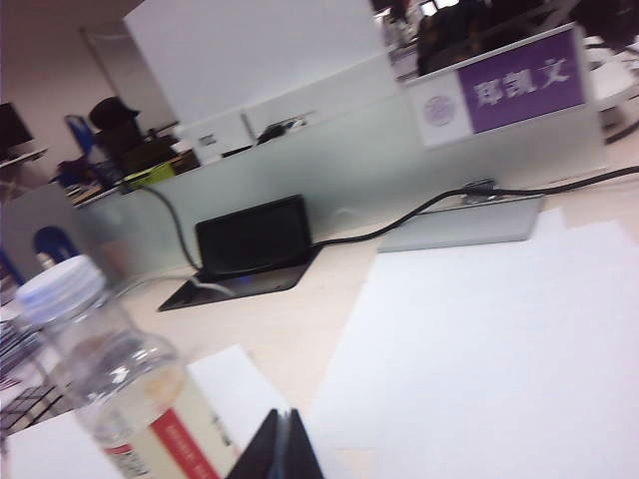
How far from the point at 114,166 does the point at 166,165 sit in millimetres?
117

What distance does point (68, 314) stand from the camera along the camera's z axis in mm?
240

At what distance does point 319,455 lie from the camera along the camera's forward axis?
0.326 meters

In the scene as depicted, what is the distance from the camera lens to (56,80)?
3.755m

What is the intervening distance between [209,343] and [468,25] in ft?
8.322

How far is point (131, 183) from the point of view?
1.018 metres

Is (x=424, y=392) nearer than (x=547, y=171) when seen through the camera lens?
Yes

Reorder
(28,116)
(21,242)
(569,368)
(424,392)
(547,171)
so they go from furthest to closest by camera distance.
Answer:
(28,116) → (21,242) → (547,171) → (424,392) → (569,368)

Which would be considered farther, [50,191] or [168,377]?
[50,191]

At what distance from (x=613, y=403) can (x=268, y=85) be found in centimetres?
69.9

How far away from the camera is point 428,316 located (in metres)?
0.415

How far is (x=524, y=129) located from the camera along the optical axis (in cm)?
53.0

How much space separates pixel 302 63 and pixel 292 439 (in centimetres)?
73.1

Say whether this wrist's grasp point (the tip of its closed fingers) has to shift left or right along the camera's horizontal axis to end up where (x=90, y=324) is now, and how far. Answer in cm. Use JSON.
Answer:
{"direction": "left", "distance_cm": 11.9}

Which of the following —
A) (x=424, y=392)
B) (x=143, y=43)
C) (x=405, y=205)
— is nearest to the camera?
(x=424, y=392)

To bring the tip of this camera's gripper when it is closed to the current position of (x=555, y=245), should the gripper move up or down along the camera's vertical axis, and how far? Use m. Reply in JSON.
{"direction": "up", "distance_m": 0.030}

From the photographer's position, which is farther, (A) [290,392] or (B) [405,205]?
(B) [405,205]

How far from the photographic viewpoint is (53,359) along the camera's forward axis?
59.6 cm

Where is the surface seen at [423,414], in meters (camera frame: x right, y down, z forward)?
(0.069, 0.124, 0.320)

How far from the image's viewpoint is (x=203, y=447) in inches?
10.87

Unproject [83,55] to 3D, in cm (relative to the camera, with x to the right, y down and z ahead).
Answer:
(-210.7, -159.3, 397.2)

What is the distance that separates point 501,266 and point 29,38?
4391mm

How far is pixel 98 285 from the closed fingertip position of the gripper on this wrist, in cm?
19.6

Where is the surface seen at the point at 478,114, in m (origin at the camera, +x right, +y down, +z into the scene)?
(0.180, -0.146, 0.536)

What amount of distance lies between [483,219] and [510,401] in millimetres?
269

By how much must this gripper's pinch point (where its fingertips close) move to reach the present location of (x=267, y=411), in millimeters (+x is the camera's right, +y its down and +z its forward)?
(-41, 112, 295)

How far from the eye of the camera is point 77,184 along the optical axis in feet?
11.615
